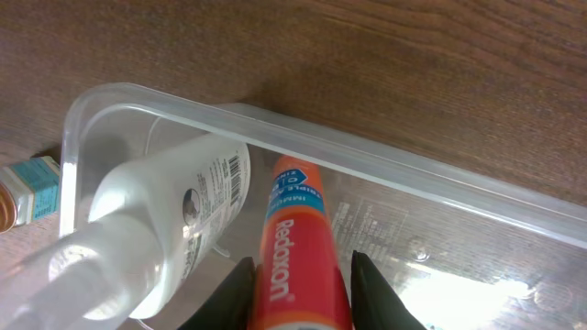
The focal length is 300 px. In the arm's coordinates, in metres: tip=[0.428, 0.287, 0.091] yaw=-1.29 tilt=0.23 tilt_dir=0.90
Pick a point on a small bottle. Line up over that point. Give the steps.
Small bottle: pixel (29, 178)
Where the gripper would land: (290, 273)
Offset right in the image: about -0.181 m
Offset up in the image: about 0.000 m
Image right, in the arm's axes = (cos(yaw), sin(yaw)) = (cos(-1.29), sin(-1.29)) = (0.277, -0.961)
Image up, in the arm's axes = (-sin(yaw), cos(yaw)) = (0.961, 0.277)
Move = offset right * image right + offset up * image up = -0.181 * (0.277, -0.961) + 0.000 * (0.961, 0.277) = (-0.050, 0.174) m
Goal = tip + move = (0.428, 0.287) + (-0.050, 0.174) = (0.378, 0.461) m
Length of the move = sqrt((-0.050)^2 + 0.174^2) = 0.181 m
Lined up already (within 0.02 m)? 0.181 >= 0.02, so no
